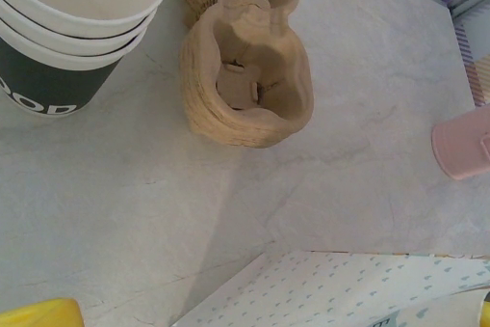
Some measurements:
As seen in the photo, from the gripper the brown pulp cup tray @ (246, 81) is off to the left.
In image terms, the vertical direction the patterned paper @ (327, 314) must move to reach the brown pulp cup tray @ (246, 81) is up.
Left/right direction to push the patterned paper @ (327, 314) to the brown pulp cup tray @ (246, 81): left.
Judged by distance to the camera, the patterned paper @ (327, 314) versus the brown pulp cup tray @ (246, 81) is closer.
